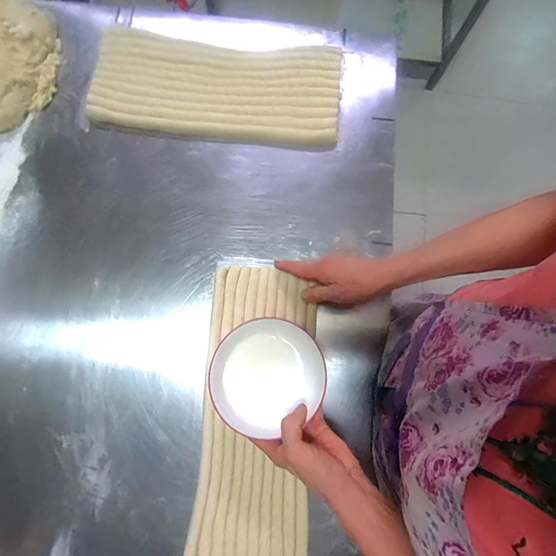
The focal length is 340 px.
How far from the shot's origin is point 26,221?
1.842 feet

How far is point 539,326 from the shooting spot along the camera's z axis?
204mm

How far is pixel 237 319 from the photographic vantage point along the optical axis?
52.2 centimetres

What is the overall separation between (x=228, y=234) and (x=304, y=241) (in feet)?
0.417

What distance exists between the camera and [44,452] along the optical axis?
19.46 inches

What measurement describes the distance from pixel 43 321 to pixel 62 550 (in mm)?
319

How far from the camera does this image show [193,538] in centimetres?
46.1

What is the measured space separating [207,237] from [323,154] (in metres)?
0.246

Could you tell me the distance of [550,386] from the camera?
0.186 metres

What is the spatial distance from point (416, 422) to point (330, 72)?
58.6 centimetres

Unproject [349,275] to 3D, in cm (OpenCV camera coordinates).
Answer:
(9.3, -0.3, 43.9)

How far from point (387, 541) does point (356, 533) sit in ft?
0.099

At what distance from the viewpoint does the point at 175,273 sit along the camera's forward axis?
554 mm

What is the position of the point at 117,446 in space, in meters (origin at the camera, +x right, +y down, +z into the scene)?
(-0.232, 0.243, 0.492)

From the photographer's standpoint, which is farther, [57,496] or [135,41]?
[135,41]

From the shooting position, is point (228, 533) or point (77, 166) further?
point (77, 166)

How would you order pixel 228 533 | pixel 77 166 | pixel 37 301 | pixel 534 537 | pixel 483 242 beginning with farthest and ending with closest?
pixel 77 166, pixel 37 301, pixel 228 533, pixel 483 242, pixel 534 537

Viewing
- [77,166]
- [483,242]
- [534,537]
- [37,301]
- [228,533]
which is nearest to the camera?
[534,537]

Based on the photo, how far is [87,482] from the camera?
487mm

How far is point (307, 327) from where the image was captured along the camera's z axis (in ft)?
1.709

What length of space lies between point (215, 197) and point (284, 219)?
0.124m

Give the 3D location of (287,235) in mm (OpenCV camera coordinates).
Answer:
(16, -71, 563)

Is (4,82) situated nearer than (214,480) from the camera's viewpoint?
No
